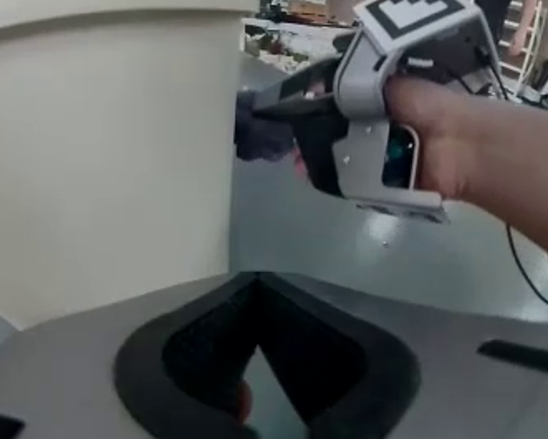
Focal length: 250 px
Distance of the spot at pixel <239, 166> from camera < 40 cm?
nope

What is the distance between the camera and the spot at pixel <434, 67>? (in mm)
Roughly 136 mm.

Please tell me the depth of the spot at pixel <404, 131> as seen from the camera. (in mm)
It's roughly 136 mm from the lens.

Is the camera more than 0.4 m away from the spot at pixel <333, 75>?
nope

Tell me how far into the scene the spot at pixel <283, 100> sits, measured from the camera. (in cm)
18 cm or so.

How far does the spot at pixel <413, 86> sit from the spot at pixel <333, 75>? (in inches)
They're about 2 in apart.

